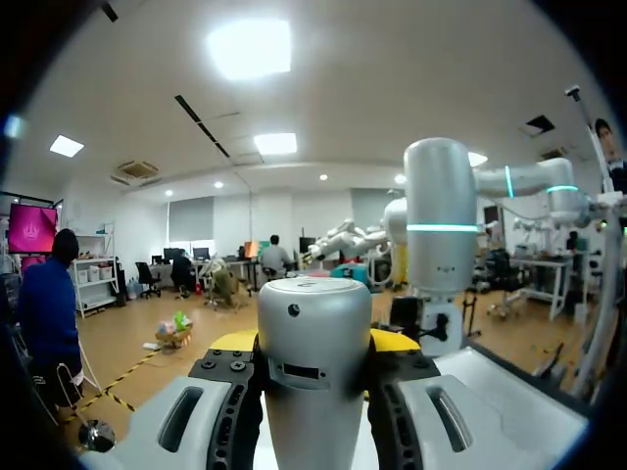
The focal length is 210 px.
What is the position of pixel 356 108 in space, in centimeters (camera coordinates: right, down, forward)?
(44.0, -158.3, 204.7)

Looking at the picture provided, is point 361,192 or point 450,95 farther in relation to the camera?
point 361,192

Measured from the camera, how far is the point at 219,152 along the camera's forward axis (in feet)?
9.324

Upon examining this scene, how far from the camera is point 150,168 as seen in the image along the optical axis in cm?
266.4

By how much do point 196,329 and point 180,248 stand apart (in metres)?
3.129

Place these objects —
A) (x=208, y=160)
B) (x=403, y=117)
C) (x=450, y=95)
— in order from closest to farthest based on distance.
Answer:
(x=450, y=95), (x=403, y=117), (x=208, y=160)

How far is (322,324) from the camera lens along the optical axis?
6.9 cm

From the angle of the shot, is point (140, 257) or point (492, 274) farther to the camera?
point (140, 257)

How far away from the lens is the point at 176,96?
1304 mm

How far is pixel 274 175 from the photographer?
405.6 centimetres

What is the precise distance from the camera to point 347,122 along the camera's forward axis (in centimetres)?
239.8

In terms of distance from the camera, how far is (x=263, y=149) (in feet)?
9.607

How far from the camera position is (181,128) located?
1.915 metres

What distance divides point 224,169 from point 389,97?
307.2 cm

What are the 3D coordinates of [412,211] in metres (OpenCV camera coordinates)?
(0.116, -0.039, 0.235)

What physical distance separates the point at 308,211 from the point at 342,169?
1.464m

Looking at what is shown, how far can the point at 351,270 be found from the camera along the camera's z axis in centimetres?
141.1

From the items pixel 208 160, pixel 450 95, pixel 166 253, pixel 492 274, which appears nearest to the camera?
pixel 450 95

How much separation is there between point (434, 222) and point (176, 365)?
2.243 m

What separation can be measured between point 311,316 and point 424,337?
0.736 feet

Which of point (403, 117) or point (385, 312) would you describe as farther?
point (385, 312)

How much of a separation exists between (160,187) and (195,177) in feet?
3.453

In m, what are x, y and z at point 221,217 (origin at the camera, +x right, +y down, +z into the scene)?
(-2.426, -0.621, 4.792)
